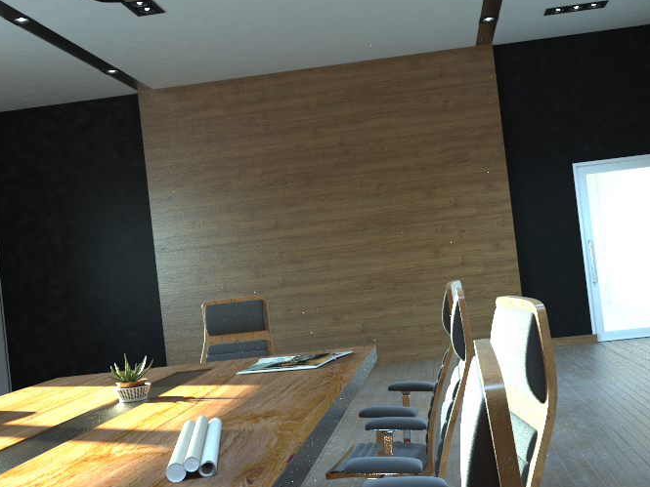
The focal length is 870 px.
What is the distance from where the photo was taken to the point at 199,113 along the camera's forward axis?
35.5 ft

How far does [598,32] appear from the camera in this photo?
10.3 meters

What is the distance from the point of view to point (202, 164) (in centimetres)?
1082

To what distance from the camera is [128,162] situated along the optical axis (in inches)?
435

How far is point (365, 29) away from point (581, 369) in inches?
163

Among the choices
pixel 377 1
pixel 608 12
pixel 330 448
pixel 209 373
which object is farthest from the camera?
pixel 608 12

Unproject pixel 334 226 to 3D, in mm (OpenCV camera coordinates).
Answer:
(121, -203, 10591)

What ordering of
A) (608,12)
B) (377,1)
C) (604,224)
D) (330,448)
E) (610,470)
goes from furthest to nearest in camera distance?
(604,224)
(608,12)
(377,1)
(330,448)
(610,470)

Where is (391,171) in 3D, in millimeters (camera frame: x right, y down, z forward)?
(810, -880, 10510)

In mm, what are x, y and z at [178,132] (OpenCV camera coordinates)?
(-1825, -1389, 10870)

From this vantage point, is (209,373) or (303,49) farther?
(303,49)

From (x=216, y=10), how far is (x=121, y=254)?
4113 mm

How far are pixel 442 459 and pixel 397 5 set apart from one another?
21.8ft

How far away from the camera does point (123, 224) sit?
435 inches

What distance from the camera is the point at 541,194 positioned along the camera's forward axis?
10.4 metres

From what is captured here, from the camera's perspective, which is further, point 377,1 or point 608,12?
point 608,12

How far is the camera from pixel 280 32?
8961 millimetres

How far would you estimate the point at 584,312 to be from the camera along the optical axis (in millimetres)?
10275

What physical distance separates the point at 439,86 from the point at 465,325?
27.1ft

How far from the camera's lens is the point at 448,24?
9.33 metres

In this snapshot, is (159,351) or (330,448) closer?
(330,448)

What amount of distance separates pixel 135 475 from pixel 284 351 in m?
8.62

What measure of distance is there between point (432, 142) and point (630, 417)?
5.29 meters
